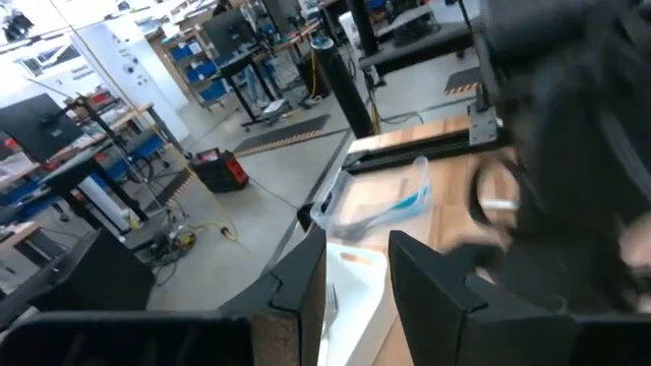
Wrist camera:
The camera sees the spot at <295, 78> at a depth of 200 in.
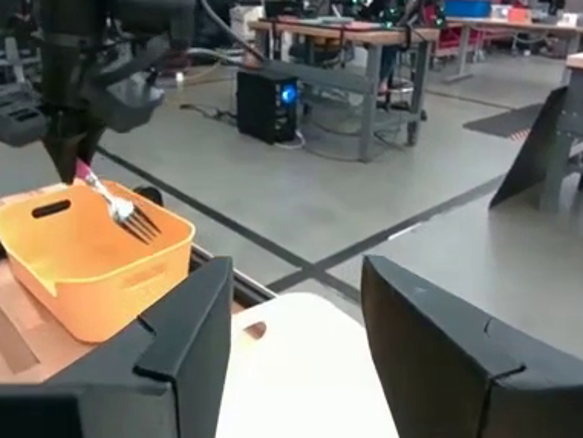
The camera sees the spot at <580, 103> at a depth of 96 in.
